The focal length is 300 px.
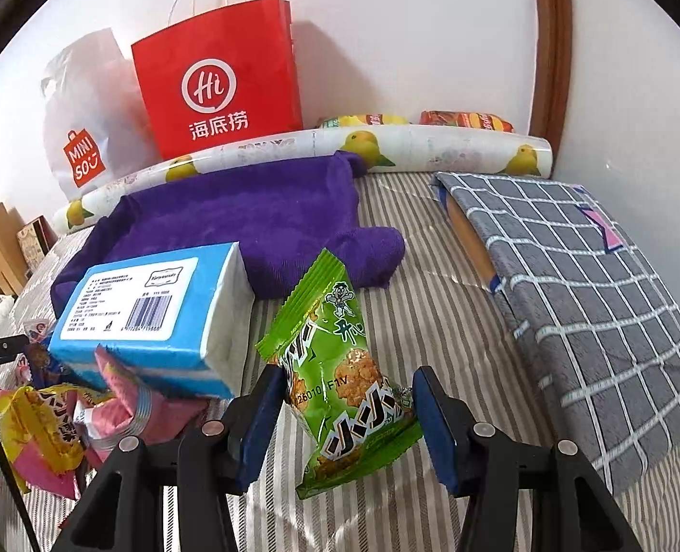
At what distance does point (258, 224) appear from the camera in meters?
0.307

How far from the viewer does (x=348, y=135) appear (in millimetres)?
347

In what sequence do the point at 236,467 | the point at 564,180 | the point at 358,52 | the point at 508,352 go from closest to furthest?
the point at 236,467 < the point at 508,352 < the point at 358,52 < the point at 564,180

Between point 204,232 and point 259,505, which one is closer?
point 259,505

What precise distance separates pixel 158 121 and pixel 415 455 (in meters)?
0.511

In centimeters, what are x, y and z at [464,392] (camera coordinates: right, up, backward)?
(7.7, -7.1, -16.1)

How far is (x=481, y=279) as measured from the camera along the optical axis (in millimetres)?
232

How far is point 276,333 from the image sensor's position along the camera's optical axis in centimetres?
11.0

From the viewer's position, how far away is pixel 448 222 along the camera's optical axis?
298 mm

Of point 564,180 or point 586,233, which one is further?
point 564,180

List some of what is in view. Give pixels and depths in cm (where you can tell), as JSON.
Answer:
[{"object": "striped bed", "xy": [439, 316], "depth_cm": 20.7}, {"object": "purple towel", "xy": [257, 215], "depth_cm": 32.1}, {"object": "blue tissue pack", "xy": [151, 316], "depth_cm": 14.4}, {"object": "grey checked cloth", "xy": [583, 282], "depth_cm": 18.2}, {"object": "green snack packet", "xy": [338, 378], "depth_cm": 8.7}, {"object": "white MINISO bag", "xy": [84, 128]}]

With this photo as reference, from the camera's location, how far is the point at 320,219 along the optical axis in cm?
29.4

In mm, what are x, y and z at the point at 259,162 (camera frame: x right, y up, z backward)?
(-106, 150, -357)

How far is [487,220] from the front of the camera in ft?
0.727

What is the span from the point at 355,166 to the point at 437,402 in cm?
32.7

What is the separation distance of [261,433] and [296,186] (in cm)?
31.9

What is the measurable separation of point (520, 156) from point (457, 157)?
10.3 cm

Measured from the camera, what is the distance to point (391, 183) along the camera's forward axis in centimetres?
37.2
